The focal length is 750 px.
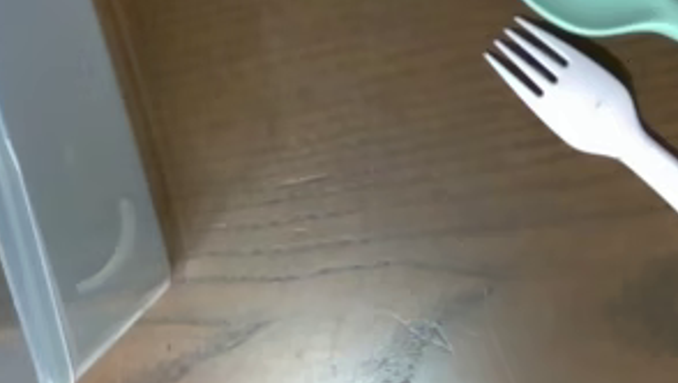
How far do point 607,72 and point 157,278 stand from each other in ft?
0.559

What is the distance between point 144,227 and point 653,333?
0.599ft

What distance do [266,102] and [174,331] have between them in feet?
0.297

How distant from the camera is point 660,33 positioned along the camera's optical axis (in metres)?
0.231

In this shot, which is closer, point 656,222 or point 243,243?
point 656,222

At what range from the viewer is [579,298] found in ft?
0.833

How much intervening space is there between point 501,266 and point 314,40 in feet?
0.329

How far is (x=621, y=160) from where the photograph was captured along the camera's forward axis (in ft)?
0.799

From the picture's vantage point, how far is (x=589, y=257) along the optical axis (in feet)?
0.824

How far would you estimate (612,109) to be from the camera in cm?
23.6

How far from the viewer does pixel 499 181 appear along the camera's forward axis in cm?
25.3

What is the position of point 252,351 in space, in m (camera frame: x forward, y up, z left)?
(0.278, -0.059, 0.031)

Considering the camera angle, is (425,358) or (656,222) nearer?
(656,222)

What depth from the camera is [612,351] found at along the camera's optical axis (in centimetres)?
25.5

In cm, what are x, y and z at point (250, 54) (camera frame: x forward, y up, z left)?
(26.1, 4.6, 2.9)

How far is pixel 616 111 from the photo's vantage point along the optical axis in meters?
0.236

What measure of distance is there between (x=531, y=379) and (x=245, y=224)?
11.6 cm

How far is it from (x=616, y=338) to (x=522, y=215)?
5.6 centimetres

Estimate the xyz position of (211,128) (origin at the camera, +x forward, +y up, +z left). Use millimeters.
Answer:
(267, 22, 43)

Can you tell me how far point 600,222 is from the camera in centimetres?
24.9
